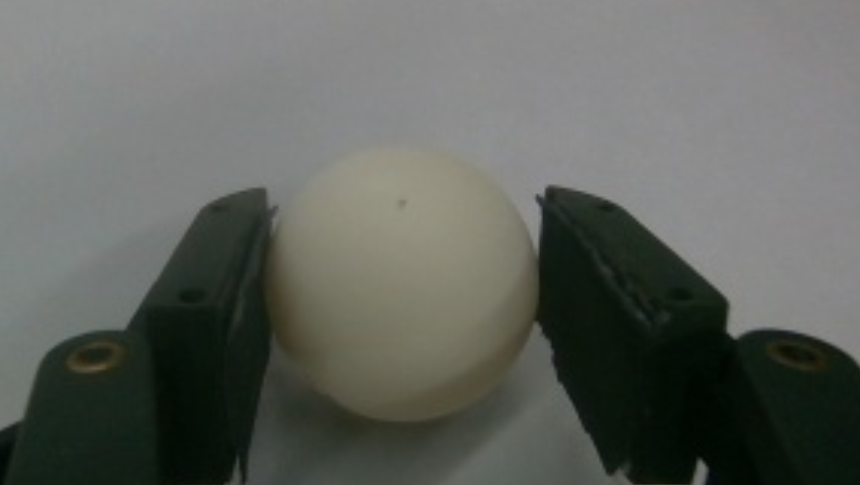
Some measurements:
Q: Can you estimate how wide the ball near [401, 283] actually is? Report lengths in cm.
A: 3.2 centimetres
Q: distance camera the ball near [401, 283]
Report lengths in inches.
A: Around 2.6 inches.
